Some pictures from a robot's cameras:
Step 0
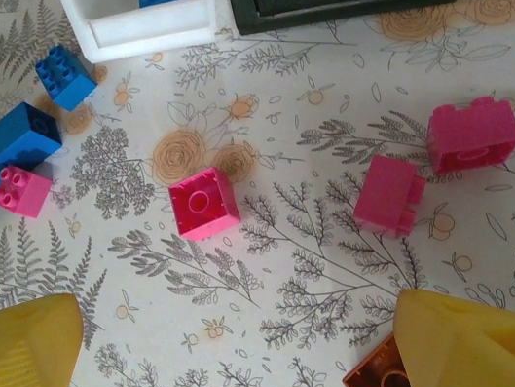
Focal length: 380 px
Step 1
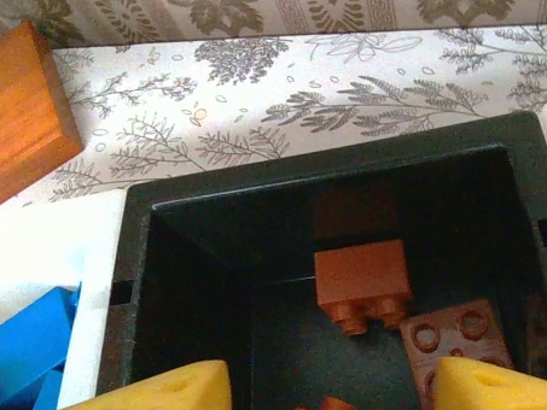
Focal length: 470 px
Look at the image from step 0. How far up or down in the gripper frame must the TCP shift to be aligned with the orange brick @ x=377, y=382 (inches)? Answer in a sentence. Go 3.0 inches down.
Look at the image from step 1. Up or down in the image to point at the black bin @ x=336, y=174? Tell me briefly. Up, in its own frame.
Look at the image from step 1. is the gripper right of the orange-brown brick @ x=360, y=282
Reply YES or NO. NO
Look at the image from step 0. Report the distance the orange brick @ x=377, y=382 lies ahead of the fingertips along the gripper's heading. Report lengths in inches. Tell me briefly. 1.4 inches or so.
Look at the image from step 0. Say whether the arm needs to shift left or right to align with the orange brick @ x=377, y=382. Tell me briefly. Looks like right.
